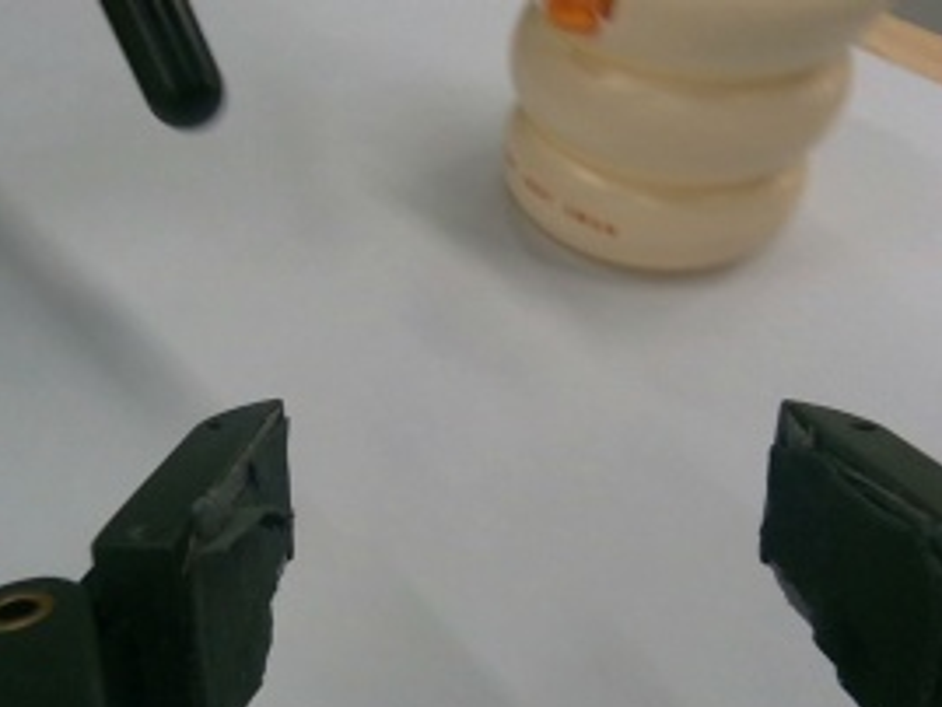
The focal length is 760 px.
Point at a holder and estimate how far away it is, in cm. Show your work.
Location: (677, 148)
Edges: (509, 136), (821, 136)
Size in pixels = 821 - 509 = 312 px
True size: about 9.2 cm
Distance = focal length * true size / size in pixels = 760 * 9.2 / 312 = 22.4 cm
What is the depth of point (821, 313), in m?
0.24
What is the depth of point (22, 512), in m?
0.19
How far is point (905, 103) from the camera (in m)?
0.32
